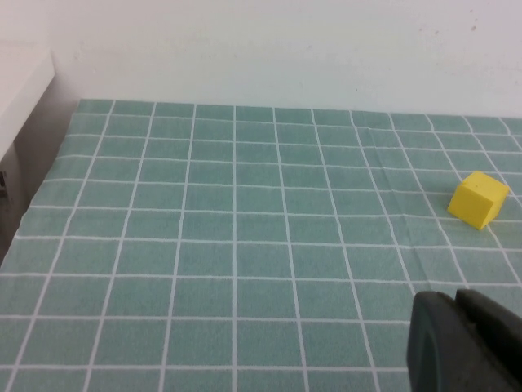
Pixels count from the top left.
object width the yellow cube = 1.8 in
